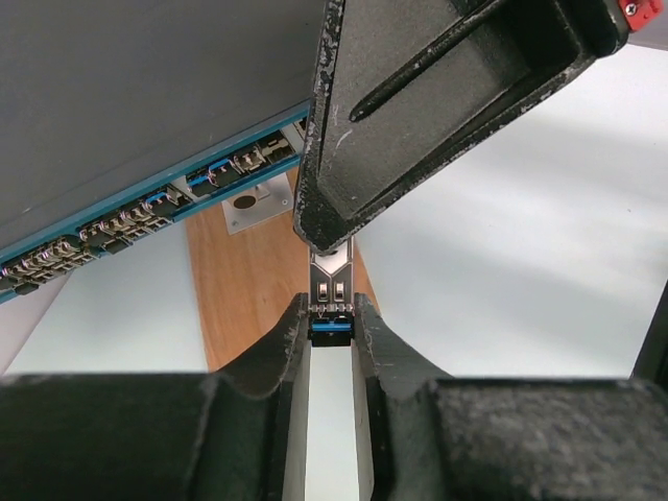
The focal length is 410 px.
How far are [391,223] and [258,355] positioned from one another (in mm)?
429

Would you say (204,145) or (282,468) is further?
(204,145)

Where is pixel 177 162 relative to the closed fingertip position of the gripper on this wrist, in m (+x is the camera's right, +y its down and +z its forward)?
(-0.081, -0.065, 0.062)

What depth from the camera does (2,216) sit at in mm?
233

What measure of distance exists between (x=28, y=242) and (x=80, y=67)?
0.390 feet

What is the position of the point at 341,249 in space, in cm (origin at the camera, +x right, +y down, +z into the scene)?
(0.1, -0.1, 12.5)

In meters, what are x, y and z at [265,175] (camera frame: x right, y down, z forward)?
(-0.042, -0.046, 0.240)

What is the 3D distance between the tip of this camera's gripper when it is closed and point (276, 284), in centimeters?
36.3

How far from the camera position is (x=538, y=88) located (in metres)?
0.095

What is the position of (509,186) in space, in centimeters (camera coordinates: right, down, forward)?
(20.5, -8.0, 48.3)

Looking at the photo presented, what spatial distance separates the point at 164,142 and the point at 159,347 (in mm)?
388

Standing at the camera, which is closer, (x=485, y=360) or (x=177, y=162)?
(x=177, y=162)

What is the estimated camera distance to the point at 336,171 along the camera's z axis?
0.355 feet

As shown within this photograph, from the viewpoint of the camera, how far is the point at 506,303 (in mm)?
442

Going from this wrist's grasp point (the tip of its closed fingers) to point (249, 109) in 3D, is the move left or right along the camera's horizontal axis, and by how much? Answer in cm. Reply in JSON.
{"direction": "left", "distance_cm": 4.3}

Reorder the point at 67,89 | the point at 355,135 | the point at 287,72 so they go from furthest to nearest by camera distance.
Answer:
the point at 67,89, the point at 287,72, the point at 355,135

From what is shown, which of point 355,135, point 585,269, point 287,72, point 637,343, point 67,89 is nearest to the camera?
point 355,135

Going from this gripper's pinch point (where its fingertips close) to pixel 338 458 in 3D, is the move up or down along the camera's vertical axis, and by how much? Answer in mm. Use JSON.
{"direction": "down", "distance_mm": 201}

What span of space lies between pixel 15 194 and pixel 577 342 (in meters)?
0.486

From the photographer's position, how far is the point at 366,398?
2.85 inches

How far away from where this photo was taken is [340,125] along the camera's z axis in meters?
0.106

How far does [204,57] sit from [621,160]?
46.2 centimetres

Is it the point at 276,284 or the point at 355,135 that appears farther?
the point at 276,284

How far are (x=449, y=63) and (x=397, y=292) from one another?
38.7 cm

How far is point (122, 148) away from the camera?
0.225 meters

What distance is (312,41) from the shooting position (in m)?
0.212

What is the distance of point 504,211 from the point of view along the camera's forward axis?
18.70 inches
